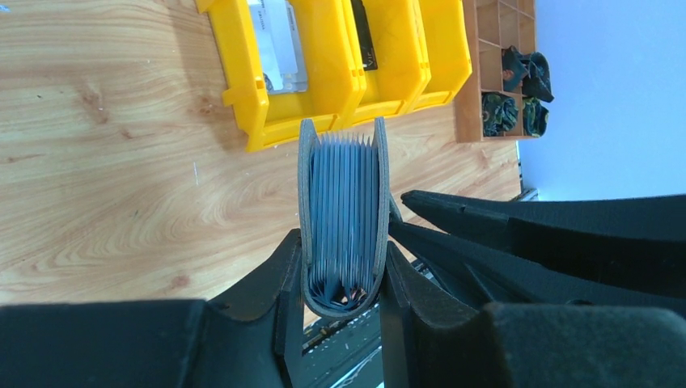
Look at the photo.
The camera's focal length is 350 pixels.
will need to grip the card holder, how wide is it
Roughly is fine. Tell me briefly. The true width of the card holder is 3 centimetres.
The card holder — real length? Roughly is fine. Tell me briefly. Lengthwise, the card holder comes in at around 6 centimetres.
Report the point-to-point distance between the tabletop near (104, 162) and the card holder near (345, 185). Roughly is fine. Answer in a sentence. As the crow flies, the tabletop to the card holder is 26 centimetres.
